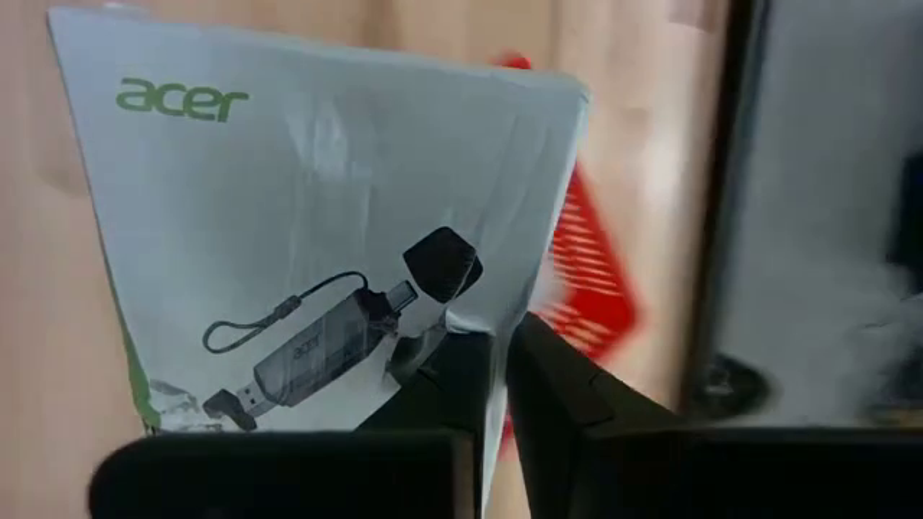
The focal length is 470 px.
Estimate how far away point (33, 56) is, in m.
0.162
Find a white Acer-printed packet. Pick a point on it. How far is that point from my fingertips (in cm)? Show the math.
Where the fingertips would meet: at (504, 337), depth ≈ 10.9 cm
White Acer-printed packet: at (332, 247), depth ≈ 10.0 cm
Forward = object depth - fingertip depth = 10.0 - 10.9 = -0.9 cm
Right of the fingertips ≈ -3.7 cm
Down from the fingertips ≈ -2.1 cm
Distance = √(forward² + right² + down²) = √((-0.9)² + (-3.7)² + (-2.1)²) = 4.3 cm
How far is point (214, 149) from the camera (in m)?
0.097
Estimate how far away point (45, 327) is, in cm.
17.5
